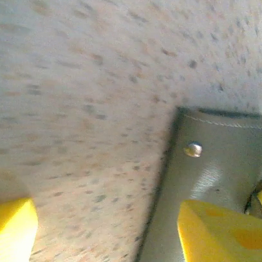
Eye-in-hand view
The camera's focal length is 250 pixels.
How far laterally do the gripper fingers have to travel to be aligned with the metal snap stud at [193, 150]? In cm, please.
right by 3.7

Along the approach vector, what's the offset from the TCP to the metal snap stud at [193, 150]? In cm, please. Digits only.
2.3

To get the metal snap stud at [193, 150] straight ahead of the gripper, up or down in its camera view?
up

